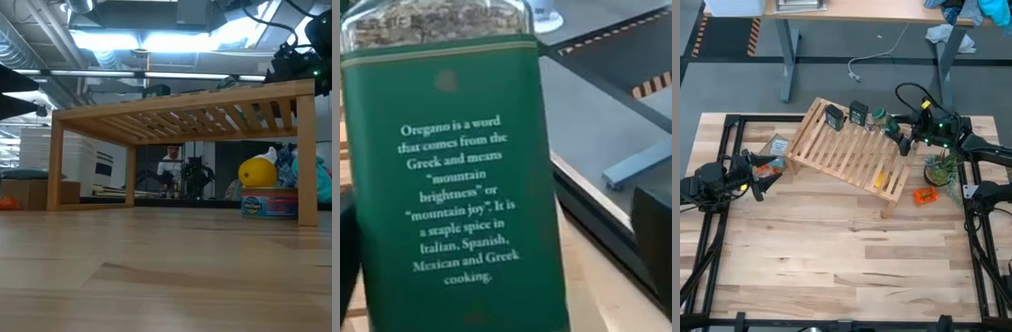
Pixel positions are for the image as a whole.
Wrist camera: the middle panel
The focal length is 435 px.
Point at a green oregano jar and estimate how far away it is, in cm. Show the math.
Position in the image: (441, 140)
Edge pixels: (351, 152), (546, 130)
Apparent span = sqrt((546 - 351)^2 + (152 - 130)^2) = 196 px
Real span: about 4.0 cm
Distance from the camera = focal length * real span / apparent span = 435 * 4.0 / 196 = 8.9 cm
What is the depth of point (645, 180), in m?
1.502
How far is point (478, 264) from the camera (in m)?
0.086
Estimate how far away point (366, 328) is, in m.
0.123
